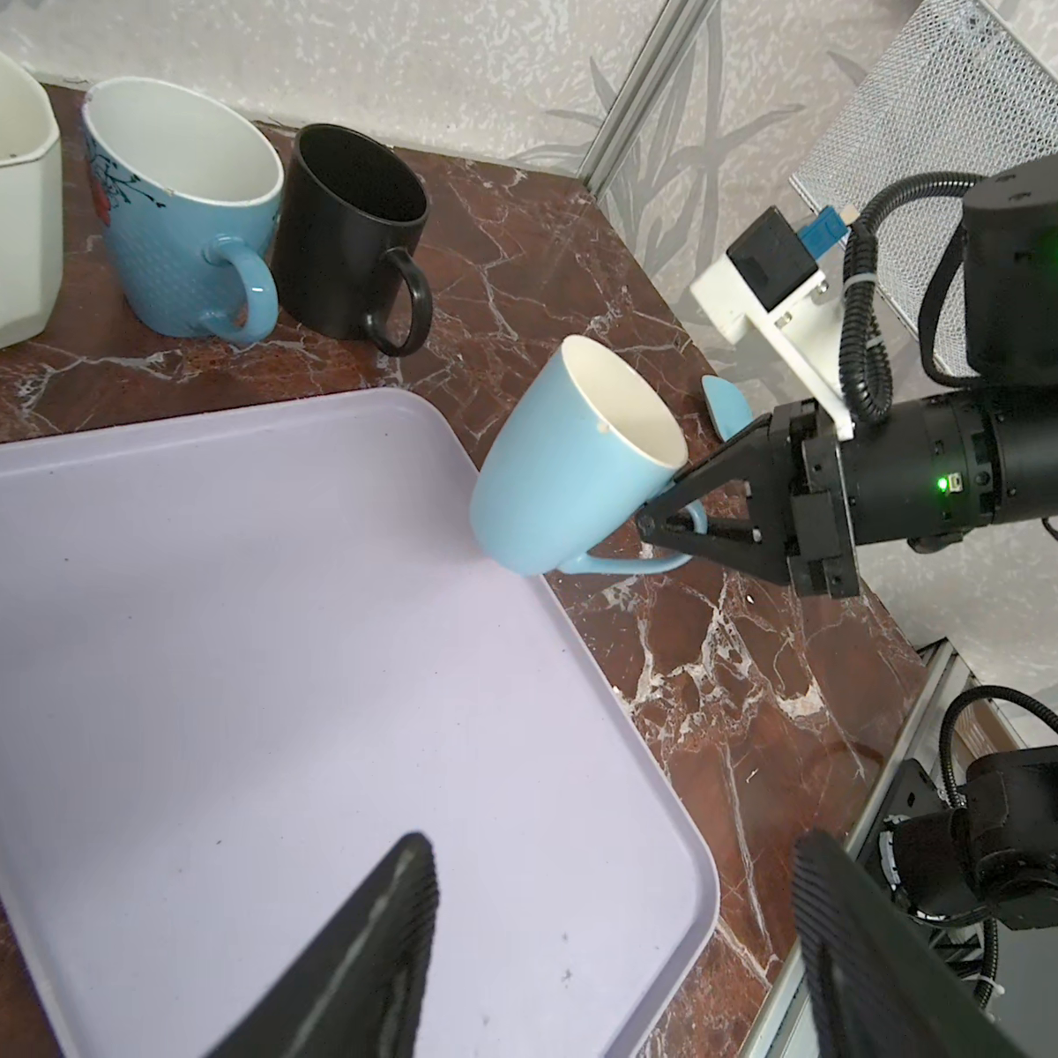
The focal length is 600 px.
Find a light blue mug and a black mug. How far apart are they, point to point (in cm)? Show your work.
Light blue mug: pixel (586, 453), depth ≈ 26.8 cm
Black mug: pixel (328, 299), depth ≈ 39.3 cm
Offset across the image ≈ 20.8 cm
Depth offset = 39.3 - 26.8 = 12.5 cm
Distance = √(offset across the image² + depth offset²) = √(20.8² + 12.5²) = 24.3 cm
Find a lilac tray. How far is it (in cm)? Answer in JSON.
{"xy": [234, 666], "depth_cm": 28.5}
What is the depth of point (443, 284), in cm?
51.6
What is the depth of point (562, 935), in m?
0.31
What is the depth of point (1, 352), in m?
0.30
